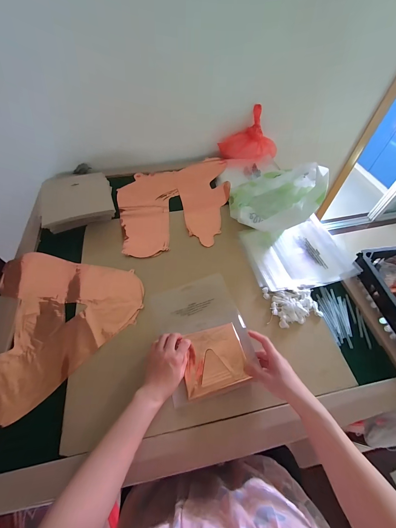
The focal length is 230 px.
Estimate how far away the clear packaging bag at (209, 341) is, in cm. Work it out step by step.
Endpoints: (184, 285), (219, 393)
Actual span: about 26.1 cm
Span in the image = sqrt((219 - 184)^2 + (393 - 285)^2) = 114 px
Depth = focal length * actual span / span in the image = 230 * 26.1 / 114 = 52.7 cm
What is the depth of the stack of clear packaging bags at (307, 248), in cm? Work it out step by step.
Endpoints: (253, 272), (346, 249)
Actual span: about 27.3 cm
Span in the image = sqrt((346 - 253)^2 + (272 - 249)^2) = 96 px
Depth = focal length * actual span / span in the image = 230 * 27.3 / 96 = 65.4 cm
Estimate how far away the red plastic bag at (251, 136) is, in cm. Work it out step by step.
Endpoints: (217, 145), (275, 145)
Actual span: about 23.0 cm
Span in the image = 275 - 217 = 58 px
Depth = focal length * actual span / span in the image = 230 * 23.0 / 58 = 91.2 cm
